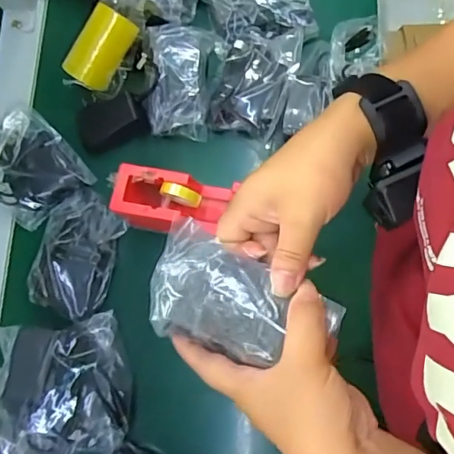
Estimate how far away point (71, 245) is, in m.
0.481
